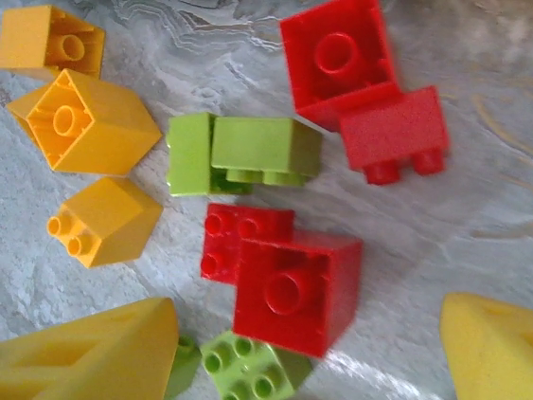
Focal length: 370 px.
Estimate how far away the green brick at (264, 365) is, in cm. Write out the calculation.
Actual size ≈ 4.2 cm
Endpoints: (204, 365), (310, 365)
Size in pixels = 310 - 204 = 106 px
Depth = focal length · actual size / size in pixels = 370 · 4.2 / 106 = 14.7 cm
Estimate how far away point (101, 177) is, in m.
0.184
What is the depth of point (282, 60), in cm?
16.6
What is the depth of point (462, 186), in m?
0.135
